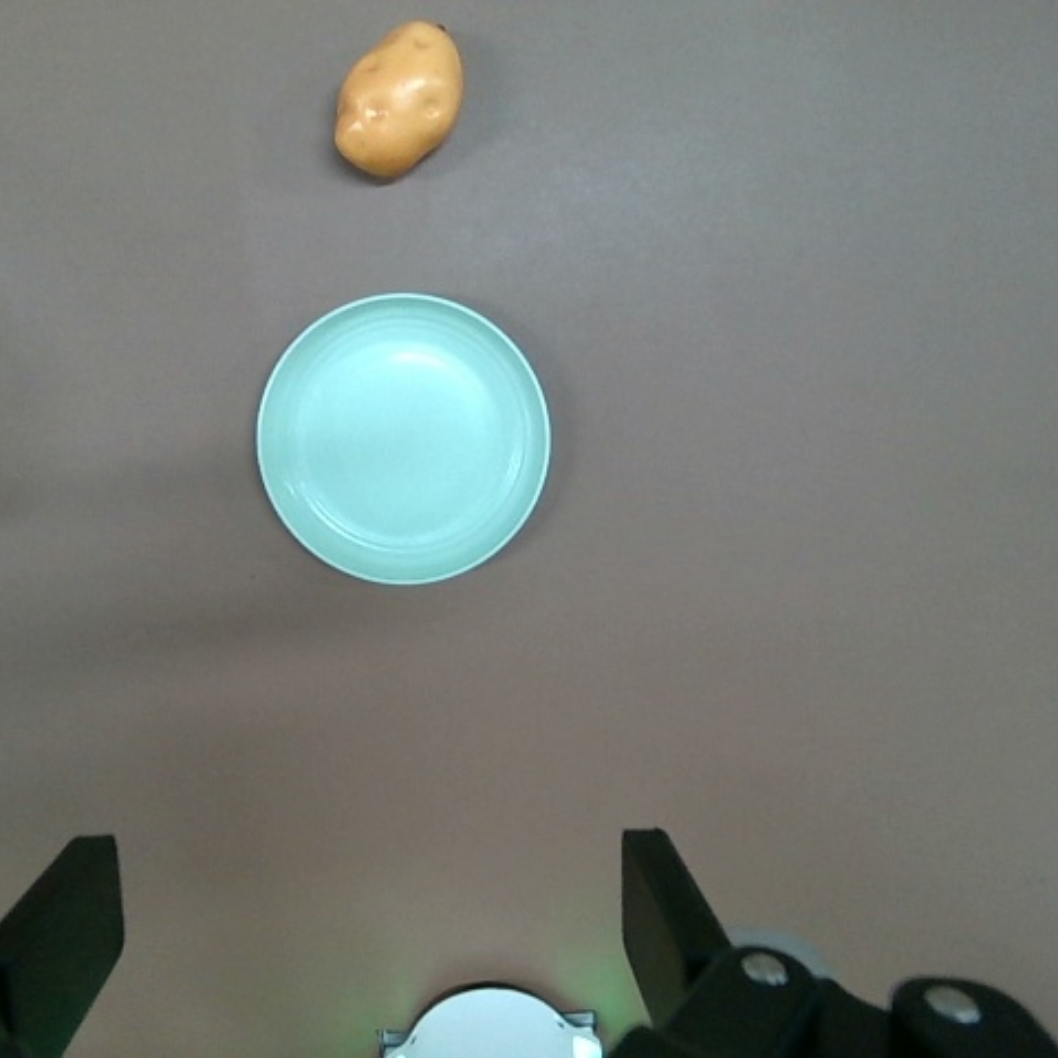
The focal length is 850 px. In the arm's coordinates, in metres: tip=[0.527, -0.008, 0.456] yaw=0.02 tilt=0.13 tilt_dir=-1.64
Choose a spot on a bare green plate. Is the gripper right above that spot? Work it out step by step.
Bare green plate: at (402, 439)
Where the gripper would land: (428, 444)
Offset right in the image ~ -0.018 m
Offset up in the image ~ 0.003 m
Image right, in the arm's axes = (cos(yaw), sin(yaw)) = (cos(0.02), sin(0.02)) = (1.000, 0.020)
Image up, in the arm's axes = (-sin(yaw), cos(yaw)) = (-0.020, 1.000)
Move = offset right * image right + offset up * image up = -0.018 * (1.000, 0.020) + 0.003 * (-0.020, 1.000) = (-0.018, 0.003) m
Target = tip + move = (0.527, -0.008) + (-0.018, 0.003) = (0.509, -0.005) m
Distance to move = sqrt((-0.018)**2 + 0.003**2) = 0.018 m
Lined up (within 0.02 m)? 0.018 < 0.02, so yes
